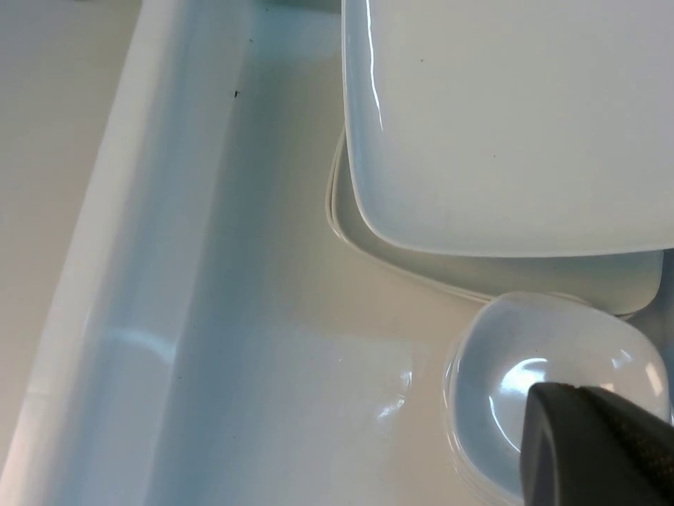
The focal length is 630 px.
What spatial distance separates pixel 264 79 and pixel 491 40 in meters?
0.21

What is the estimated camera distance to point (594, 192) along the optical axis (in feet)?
1.21

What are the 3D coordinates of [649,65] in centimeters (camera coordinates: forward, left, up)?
(38.3, -18.7, 11.2)

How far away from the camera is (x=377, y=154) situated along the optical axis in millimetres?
372

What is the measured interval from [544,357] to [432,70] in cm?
19.2

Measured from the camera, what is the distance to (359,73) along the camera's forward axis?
37.6 cm

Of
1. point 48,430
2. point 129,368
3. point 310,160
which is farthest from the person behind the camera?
point 310,160

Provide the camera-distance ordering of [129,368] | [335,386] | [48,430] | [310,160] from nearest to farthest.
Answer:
[48,430]
[129,368]
[335,386]
[310,160]

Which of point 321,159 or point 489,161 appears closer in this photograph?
point 489,161

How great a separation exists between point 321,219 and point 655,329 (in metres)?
0.25

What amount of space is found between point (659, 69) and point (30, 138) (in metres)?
0.44

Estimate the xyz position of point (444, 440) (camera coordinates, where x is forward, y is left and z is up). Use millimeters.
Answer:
(416, -70, -124)

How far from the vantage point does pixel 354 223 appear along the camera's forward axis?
445mm

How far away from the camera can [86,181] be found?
480 mm

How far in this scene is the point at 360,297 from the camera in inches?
17.81

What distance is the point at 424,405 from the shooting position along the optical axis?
0.42 m

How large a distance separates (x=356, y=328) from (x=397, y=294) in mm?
40

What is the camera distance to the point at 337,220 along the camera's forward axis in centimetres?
44.4

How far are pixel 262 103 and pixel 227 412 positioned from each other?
245mm

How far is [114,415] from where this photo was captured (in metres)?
0.34

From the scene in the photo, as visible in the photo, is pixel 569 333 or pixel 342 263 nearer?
pixel 569 333

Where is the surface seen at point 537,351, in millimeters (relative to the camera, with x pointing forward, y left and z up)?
(404, -128, -63)
